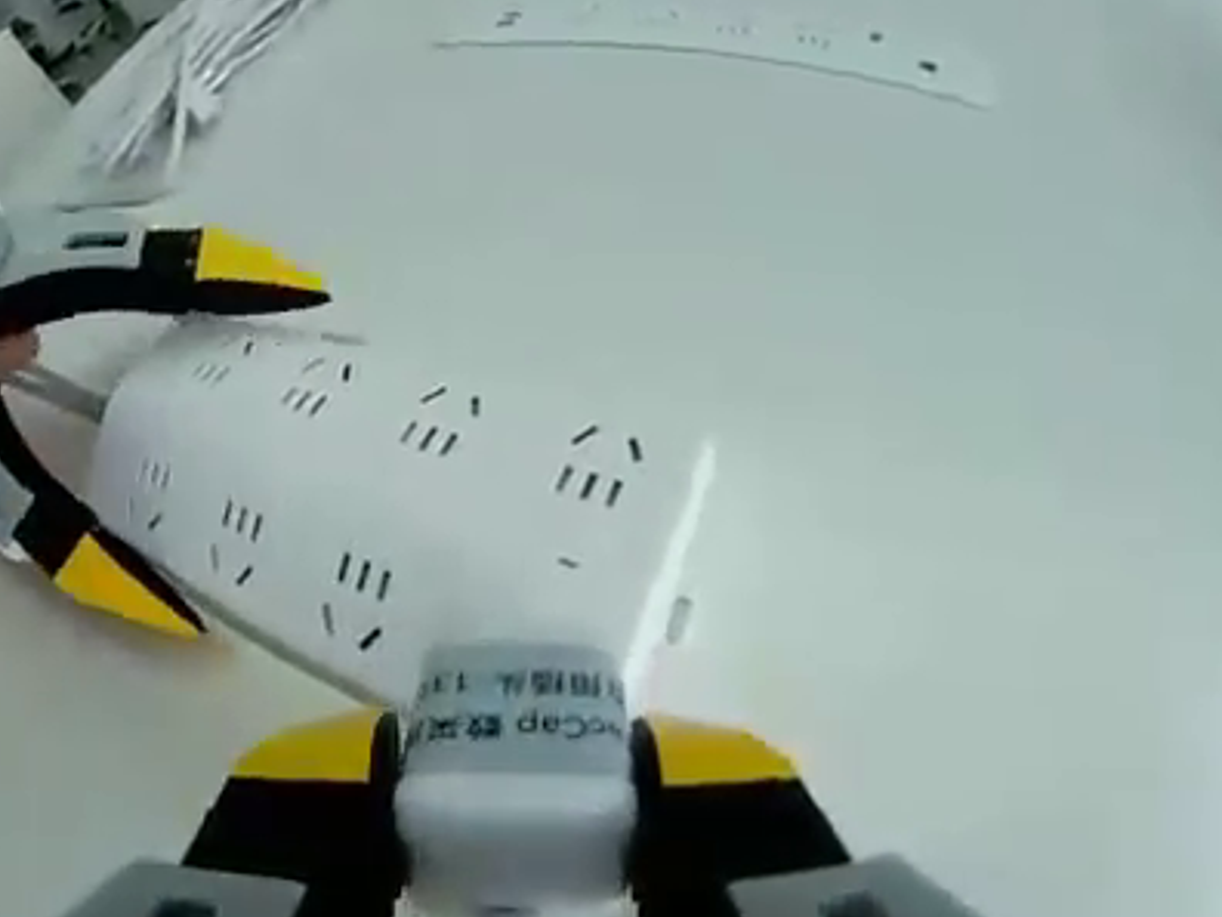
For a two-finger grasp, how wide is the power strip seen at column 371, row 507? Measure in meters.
About 0.093 m

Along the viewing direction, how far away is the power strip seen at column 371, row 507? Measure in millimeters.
About 172 mm

